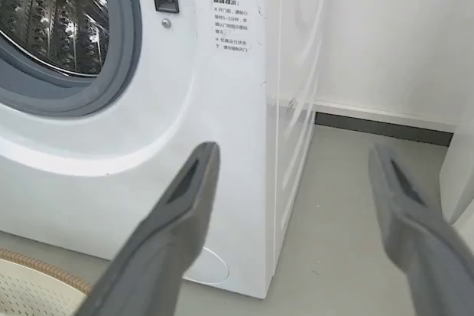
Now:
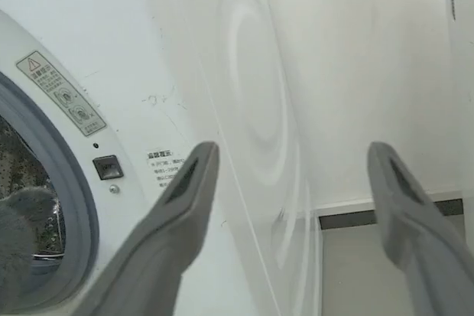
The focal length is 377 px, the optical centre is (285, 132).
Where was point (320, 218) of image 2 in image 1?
[317, 113]
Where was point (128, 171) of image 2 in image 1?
[186, 9]
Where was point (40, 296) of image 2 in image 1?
[66, 106]
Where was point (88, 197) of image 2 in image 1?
[137, 23]
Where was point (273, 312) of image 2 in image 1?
[273, 174]
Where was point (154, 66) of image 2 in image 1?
out of view
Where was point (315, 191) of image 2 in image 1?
[320, 87]
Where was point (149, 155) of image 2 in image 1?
out of view
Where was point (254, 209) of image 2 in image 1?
[284, 82]
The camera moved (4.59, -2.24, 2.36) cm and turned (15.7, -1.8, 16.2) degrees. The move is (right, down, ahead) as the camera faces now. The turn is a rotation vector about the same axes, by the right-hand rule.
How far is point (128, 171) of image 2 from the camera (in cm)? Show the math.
Same point in image 1: (186, 9)
Lens distortion: small
With the camera's turn undone = (186, 9) rotated by (-15.7, 1.8, -16.2) degrees = (187, 144)
Parallax in x = 187 - 128 = 59 px
Pixels from centre = 187 - 285 = -98 px
Depth = (focal length * move right - pixels from centre * move ahead) / parallax = (377 * 4.59 - (-98) * 2.36) / 59 = (1730.43 - (-231.28)) / 59 = 1961.71 / 59 = 33.2 cm
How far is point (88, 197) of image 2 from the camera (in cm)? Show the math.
Same point in image 1: (137, 23)
Lens distortion: small
With the camera's turn undone = (137, 23) rotated by (-15.7, 1.8, -16.2) degrees = (145, 170)
Parallax in x = 145 - 88 = 57 px
Pixels from centre = 145 - 285 = -140 px
Depth = (focal length * move right - pixels from centre * move ahead) / parallax = (377 * 4.59 - (-140) * 2.36) / 57 = (1730.43 - (-330.4)) / 57 = 2060.83 / 57 = 36.2 cm
